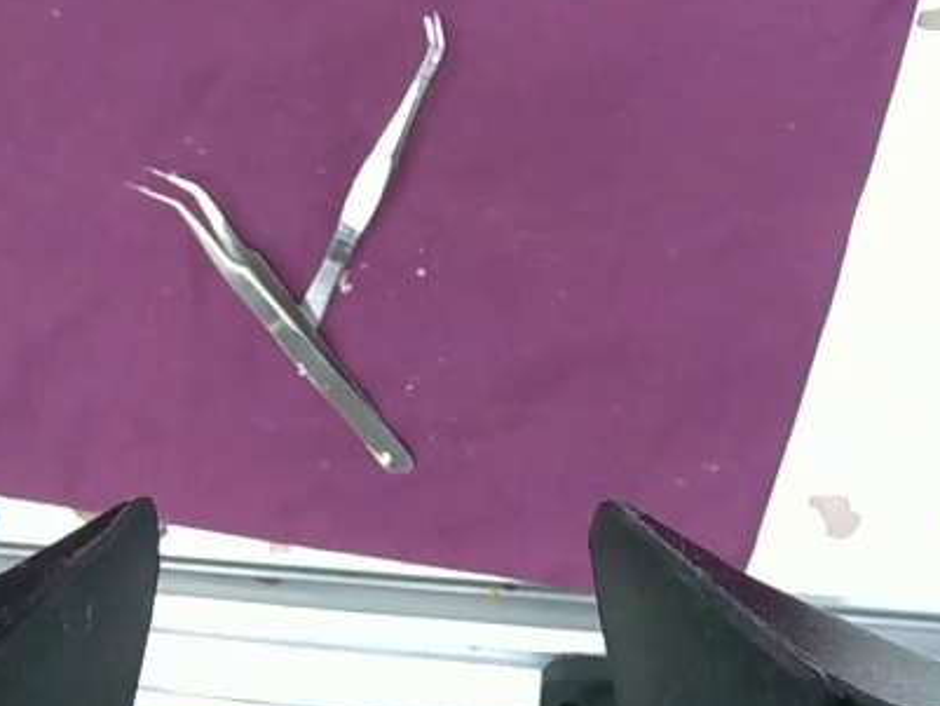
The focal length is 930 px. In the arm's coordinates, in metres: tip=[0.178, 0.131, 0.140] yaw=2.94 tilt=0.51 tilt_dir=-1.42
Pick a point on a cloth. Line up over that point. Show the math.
Cloth: pixel (580, 317)
Going straight down, the gripper lands at: (463, 300)
Error right in the image ≈ 0.033 m
Error up in the image ≈ -0.003 m
Image right, in the arm's axes = (cos(yaw), sin(yaw)) = (cos(2.94), sin(2.94)) = (-0.980, 0.200)
Image up, in the arm's axes = (-sin(yaw), cos(yaw)) = (-0.200, -0.980)
Move = error right × image right + error up × image up = 0.033 × (-0.980, 0.200) + (-0.003) × (-0.200, -0.980) = (-0.032, 0.010) m
New position = tip + move = (0.178, 0.131) + (-0.032, 0.010) = (0.146, 0.141) m
Length of the move = √((-0.032)² + 0.010²) = 0.034 m
Lined up already (within 0.02 m)? 0.034 ≥ 0.02, so no
